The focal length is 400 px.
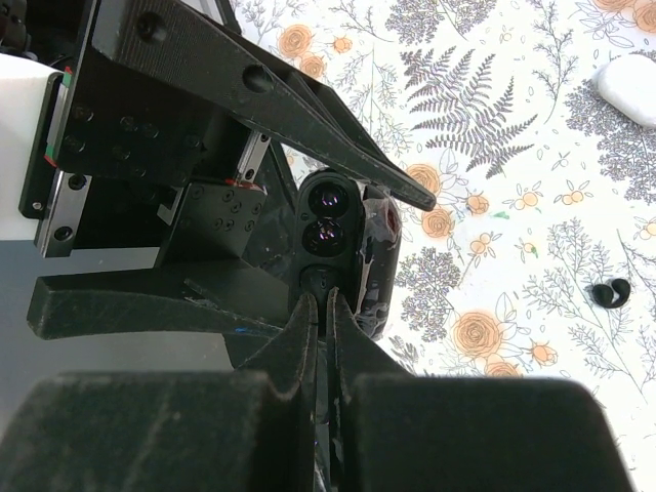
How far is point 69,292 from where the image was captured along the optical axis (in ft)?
0.432

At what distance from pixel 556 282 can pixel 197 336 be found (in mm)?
357

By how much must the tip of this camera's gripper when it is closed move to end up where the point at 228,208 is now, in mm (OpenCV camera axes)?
(-46, -39, 40)

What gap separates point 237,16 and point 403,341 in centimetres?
41.1

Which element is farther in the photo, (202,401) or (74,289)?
(74,289)

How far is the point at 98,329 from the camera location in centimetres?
14.4

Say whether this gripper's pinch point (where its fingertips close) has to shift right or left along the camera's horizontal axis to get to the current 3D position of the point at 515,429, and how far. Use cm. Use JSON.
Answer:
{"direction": "right", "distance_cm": 1.6}

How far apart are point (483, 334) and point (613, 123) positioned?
0.211 meters

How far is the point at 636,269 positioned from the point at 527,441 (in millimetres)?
374

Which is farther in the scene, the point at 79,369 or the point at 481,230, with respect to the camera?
the point at 79,369

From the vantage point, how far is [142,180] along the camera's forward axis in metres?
0.146

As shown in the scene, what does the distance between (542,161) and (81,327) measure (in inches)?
14.32

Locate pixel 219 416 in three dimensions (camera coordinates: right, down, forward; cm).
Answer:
(-0.9, 1.3, 3.2)

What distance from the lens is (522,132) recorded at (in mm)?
360

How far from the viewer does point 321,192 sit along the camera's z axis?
0.146 metres

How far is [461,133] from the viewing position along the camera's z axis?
1.235ft

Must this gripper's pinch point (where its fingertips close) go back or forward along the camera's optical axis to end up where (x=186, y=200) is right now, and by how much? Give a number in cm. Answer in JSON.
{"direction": "forward", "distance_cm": 1.9}

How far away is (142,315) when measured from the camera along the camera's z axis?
0.496 ft

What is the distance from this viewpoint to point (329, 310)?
125 mm

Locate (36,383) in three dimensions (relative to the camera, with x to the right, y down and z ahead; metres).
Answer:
(-0.372, 0.170, 0.507)

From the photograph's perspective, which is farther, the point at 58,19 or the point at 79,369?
the point at 79,369

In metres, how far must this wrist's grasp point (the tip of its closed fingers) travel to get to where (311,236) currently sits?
0.025

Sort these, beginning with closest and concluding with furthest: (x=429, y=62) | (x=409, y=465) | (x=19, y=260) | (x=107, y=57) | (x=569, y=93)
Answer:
(x=409, y=465) → (x=107, y=57) → (x=569, y=93) → (x=429, y=62) → (x=19, y=260)

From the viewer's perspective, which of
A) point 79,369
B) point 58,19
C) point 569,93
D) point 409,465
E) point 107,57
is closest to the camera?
point 409,465

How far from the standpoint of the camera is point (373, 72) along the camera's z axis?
1.345 ft

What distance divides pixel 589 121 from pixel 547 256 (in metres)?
0.123

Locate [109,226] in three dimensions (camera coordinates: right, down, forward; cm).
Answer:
(-8.9, -1.0, 16.2)
